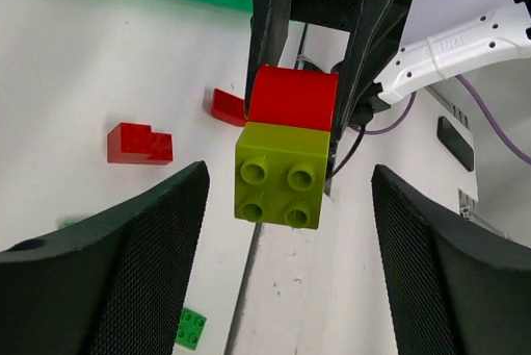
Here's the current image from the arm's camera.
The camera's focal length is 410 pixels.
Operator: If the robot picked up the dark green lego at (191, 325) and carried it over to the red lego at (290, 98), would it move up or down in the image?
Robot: up
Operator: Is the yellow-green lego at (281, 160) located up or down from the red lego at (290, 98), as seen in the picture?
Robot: down
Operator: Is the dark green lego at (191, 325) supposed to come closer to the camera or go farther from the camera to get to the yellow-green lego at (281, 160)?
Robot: closer
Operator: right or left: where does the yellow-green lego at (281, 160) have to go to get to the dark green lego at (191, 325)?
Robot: left
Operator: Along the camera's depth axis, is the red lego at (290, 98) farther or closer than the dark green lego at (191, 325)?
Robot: closer
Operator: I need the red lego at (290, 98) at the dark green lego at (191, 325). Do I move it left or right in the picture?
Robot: left
